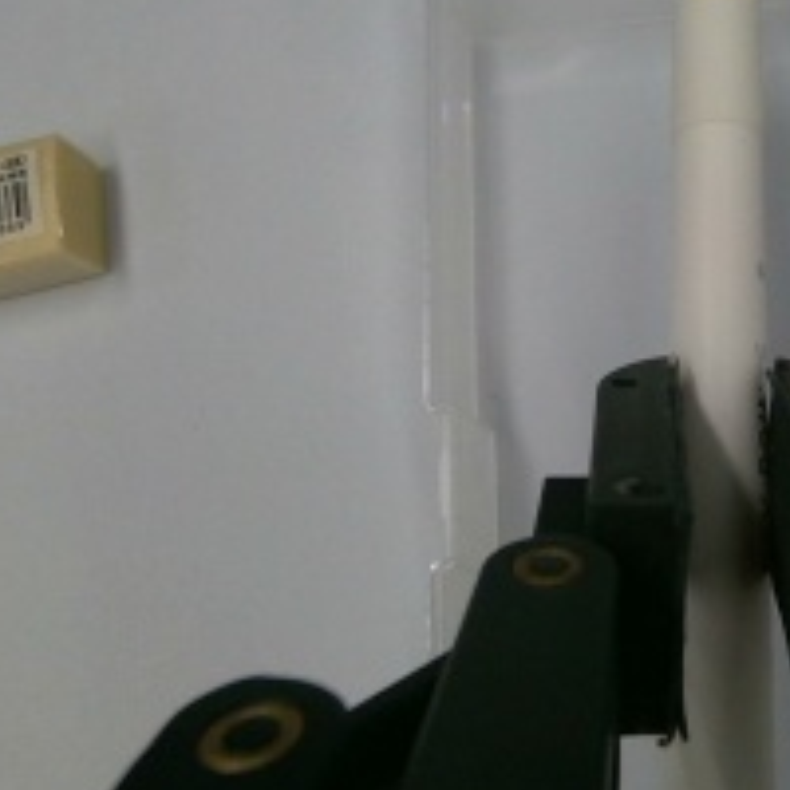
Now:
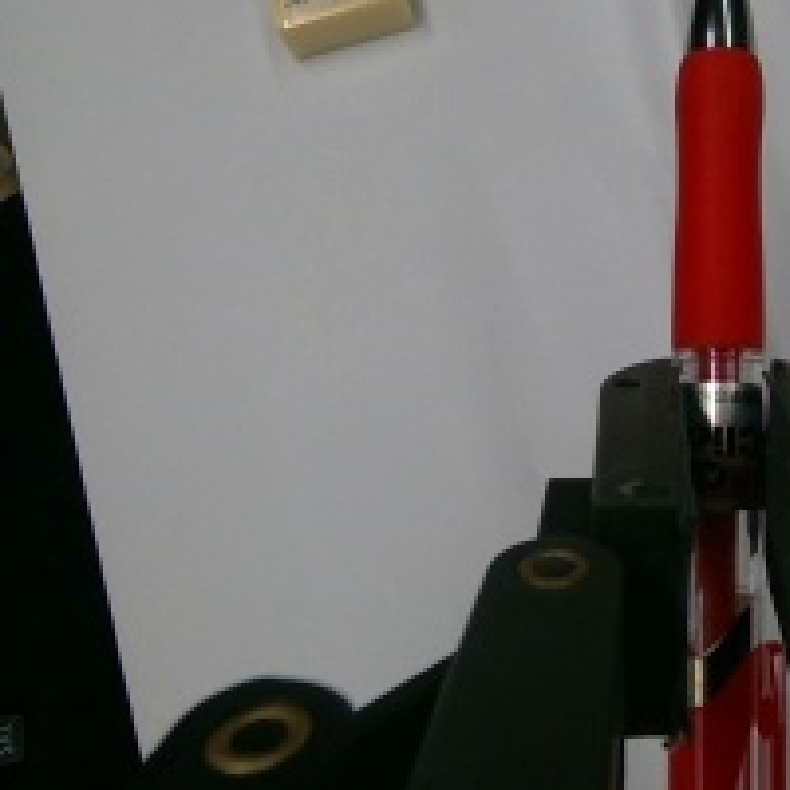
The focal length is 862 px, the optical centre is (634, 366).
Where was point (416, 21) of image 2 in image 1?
[105, 267]
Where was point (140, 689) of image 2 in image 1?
out of view
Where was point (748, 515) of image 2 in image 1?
moved
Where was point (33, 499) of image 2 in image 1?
out of view
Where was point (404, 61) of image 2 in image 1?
[83, 330]
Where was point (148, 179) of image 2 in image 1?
out of view
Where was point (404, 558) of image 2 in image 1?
out of view
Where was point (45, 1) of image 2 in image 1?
out of view
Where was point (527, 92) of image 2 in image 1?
[243, 404]
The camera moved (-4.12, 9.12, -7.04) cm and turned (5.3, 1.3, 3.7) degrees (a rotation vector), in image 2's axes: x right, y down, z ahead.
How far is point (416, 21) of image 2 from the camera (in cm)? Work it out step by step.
Match in image 1: (105, 267)
Lens distortion: small
Without the rotation = (105, 267) rotated by (-5.3, -1.3, -3.7) degrees = (77, 382)
Disparity in y = 382 - 21 = 361 px
Pixels from centre = 382 - 366 = 16 px
Depth = (focal length * move down - pixels from centre * move ahead) / disparity = (862 * 9.12 - 16 * (-7.04)) / 361 = (7861.44 - (-112.64)) / 361 = 7974.08 / 361 = 22.1 cm
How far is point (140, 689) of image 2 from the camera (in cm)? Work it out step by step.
Match in image 1: out of view, so can't triangulate
Depth ~ 16.9 cm
